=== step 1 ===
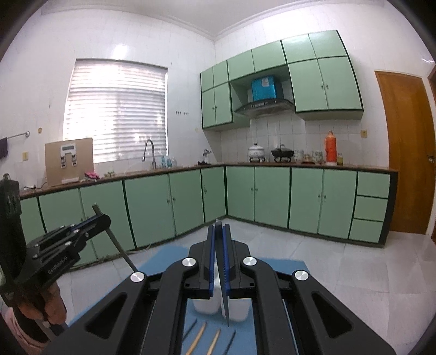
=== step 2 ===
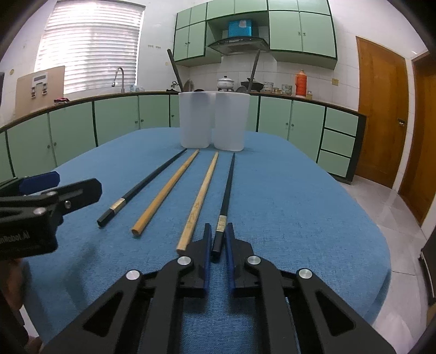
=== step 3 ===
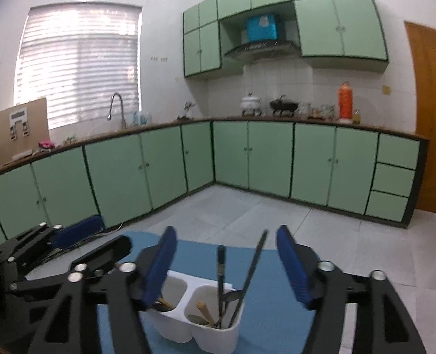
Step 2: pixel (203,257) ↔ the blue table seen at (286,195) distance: 0.14 m
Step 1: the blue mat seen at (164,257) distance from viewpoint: 0.61 m
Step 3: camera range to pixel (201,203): 1.89 m
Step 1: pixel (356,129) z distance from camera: 1.43 m
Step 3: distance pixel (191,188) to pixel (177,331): 1.84 m
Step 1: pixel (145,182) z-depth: 1.50 m
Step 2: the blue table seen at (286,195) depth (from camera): 0.19 m
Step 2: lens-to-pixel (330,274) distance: 0.09 m
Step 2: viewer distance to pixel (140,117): 1.47 m
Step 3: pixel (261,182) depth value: 1.90 m
